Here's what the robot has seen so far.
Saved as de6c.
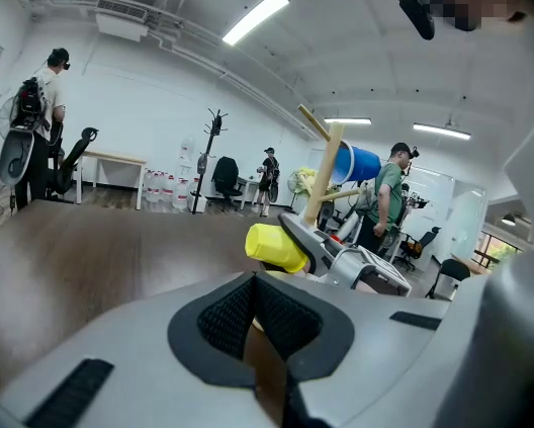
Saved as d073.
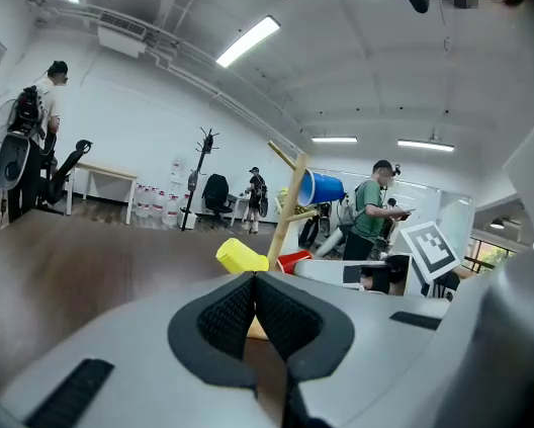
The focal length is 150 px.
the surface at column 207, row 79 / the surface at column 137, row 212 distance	3.04 m
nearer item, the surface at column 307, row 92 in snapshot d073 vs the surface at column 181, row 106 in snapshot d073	the surface at column 181, row 106 in snapshot d073
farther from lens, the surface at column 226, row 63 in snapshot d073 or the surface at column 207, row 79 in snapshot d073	the surface at column 207, row 79 in snapshot d073
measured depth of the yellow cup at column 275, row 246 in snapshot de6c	0.21 m
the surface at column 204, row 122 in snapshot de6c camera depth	2.63 m
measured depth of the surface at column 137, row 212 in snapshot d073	2.11 m
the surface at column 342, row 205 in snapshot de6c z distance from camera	4.20 m
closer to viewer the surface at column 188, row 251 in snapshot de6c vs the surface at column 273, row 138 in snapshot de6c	the surface at column 188, row 251 in snapshot de6c
